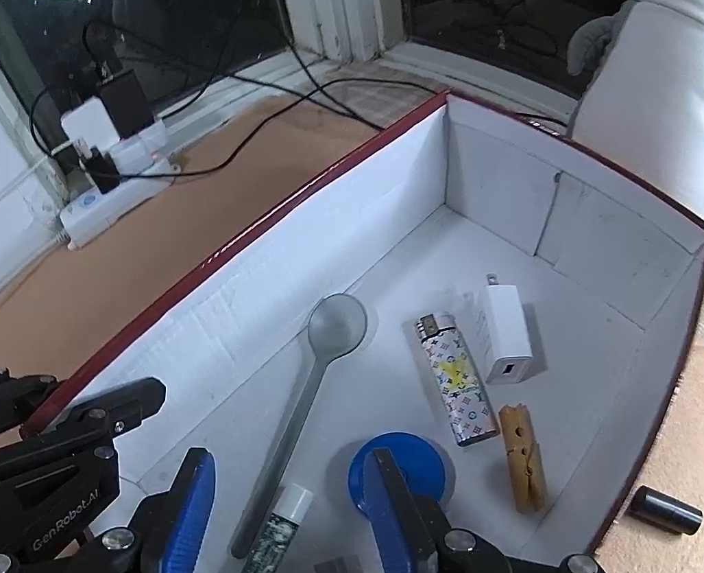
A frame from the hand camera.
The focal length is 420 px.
In this picture, how far from the camera is the spot at (201, 18)? -> around 42 centimeters
Seen from the camera, which is farther off, the spot at (173, 52) or the spot at (105, 551)? -> the spot at (173, 52)
I need to know: is the spot at (262, 560) nearer the camera than the spot at (486, 383) is? (yes/no) -> yes
Please tell me the depth of the spot at (551, 558) as seen from the camera. -> around 17 centimeters
